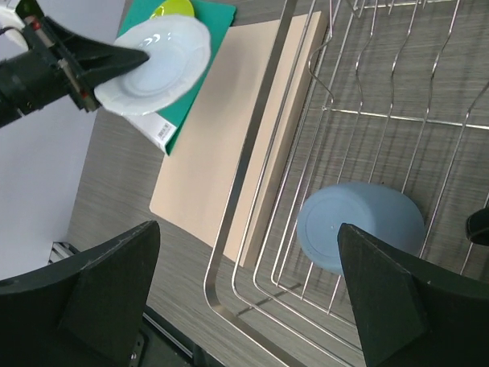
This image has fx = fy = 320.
Want the rack at 404,113 farther from the image centre? Push it from which side, right or left?
left
Seen from the camera, would moving rightward make the gripper's sideways miss of the light blue cup worse?
no
If you cut the photo in half but wanted to keep the light blue cup, which half would you keep, right or left?
right
